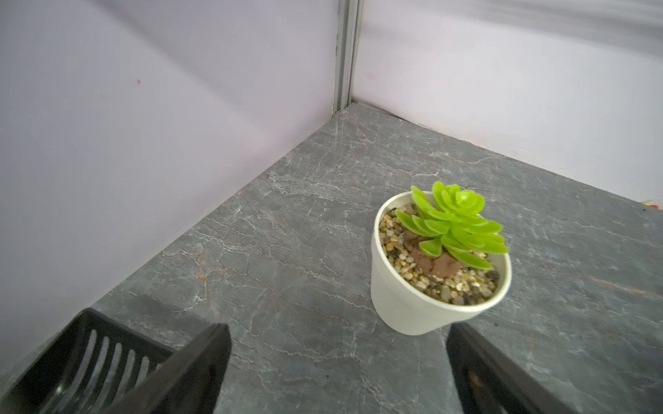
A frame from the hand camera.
How far forward, along the gripper's axis, is the black slotted pot @ x=89, y=358 from the tips of the jaws?
=> roughly 3.6 centimeters
How far ahead of the fingertips, along the approach axis, is the small white succulent pot @ x=430, y=291?
=> roughly 4.8 centimeters
Find the gripper-frame vertical offset from the pointing axis to the black slotted pot @ x=89, y=358.
=> down by 7.4 centimeters
